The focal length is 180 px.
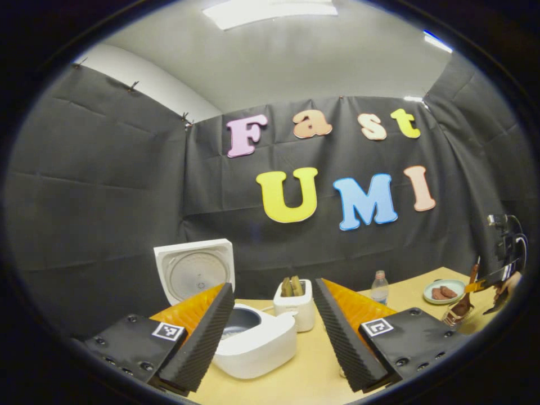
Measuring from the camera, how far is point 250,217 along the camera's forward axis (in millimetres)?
1011

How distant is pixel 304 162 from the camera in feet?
3.318

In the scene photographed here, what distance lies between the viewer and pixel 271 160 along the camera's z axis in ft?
3.474

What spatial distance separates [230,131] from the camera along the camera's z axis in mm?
1159

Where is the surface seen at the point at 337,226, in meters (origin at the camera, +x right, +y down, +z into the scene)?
(0.364, 0.149, 0.913)

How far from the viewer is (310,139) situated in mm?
1028

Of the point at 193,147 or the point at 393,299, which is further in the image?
the point at 193,147

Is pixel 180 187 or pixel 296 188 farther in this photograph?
pixel 180 187

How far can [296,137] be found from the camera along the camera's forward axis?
1056 millimetres

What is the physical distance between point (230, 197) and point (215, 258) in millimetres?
580

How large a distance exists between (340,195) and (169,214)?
1031mm

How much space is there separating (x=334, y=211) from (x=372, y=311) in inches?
35.32

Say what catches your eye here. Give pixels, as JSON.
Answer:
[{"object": "white rice cooker", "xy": [256, 343]}, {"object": "spoon", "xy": [464, 304]}]

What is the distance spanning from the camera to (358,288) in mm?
825

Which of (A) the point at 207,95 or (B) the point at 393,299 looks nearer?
(B) the point at 393,299

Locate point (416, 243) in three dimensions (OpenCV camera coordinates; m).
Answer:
(0.869, 0.269, 0.772)

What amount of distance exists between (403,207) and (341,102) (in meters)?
0.910

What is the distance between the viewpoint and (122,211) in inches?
27.35
